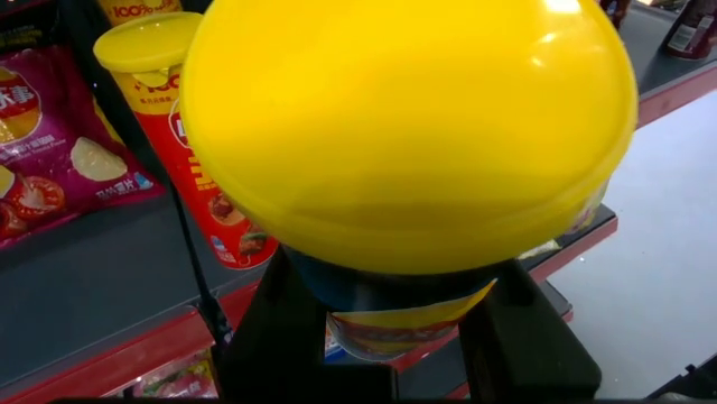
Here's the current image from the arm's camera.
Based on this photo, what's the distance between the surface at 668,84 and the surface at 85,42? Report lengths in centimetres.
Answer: 76.7 centimeters
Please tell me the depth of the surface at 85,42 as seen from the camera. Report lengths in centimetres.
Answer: 39.3 centimeters
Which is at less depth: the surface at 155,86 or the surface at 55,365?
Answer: The surface at 155,86
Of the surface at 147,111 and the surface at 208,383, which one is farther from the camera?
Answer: The surface at 208,383
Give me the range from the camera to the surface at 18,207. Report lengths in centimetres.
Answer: 36.7 centimeters
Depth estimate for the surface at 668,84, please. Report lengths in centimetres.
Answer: 53.1 centimeters
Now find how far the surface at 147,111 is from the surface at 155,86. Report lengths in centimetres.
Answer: 2.0 centimeters
